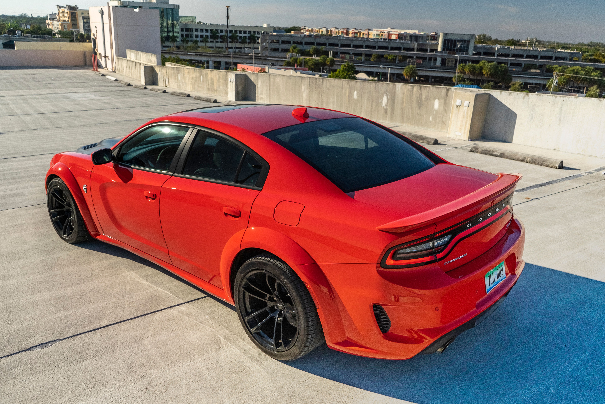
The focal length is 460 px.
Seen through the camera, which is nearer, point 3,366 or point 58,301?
point 3,366

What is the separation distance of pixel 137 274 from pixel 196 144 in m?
1.53

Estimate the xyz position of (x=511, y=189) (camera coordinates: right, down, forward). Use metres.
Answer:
(1.39, -0.09, 3.09)

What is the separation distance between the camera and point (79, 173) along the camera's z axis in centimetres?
448

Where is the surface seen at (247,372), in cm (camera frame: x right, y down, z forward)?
(-35, 108, 296)

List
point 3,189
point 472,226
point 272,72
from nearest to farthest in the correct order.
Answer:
point 472,226 < point 3,189 < point 272,72

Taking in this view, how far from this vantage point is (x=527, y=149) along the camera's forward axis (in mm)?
10036

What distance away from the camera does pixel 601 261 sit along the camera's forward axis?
4543 mm

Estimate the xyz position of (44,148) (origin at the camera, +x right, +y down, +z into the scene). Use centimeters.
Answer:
(-531, -110, 962)

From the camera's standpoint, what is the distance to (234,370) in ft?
9.73

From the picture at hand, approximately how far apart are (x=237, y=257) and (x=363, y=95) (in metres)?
11.7

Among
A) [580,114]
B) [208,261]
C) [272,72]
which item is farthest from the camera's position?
[272,72]

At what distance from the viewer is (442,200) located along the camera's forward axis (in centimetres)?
273

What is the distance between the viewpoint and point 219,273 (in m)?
3.34

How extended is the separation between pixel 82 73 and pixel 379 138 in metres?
34.2

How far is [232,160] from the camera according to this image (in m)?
3.24

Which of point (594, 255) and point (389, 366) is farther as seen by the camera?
point (594, 255)

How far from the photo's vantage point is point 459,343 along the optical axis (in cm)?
326

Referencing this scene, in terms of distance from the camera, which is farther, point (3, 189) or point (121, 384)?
point (3, 189)

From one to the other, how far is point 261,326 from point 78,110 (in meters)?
15.3

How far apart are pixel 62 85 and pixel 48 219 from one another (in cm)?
2236

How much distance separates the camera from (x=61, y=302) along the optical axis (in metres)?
3.77

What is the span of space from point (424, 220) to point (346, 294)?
1.96 feet
